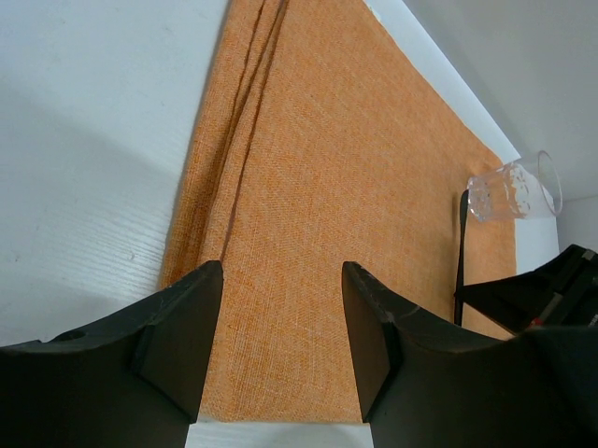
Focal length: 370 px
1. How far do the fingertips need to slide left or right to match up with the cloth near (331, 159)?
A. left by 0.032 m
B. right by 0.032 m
B
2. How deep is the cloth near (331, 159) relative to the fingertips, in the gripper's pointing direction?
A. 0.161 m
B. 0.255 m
A
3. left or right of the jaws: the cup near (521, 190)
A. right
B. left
A
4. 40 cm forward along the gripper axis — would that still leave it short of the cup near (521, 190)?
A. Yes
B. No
B
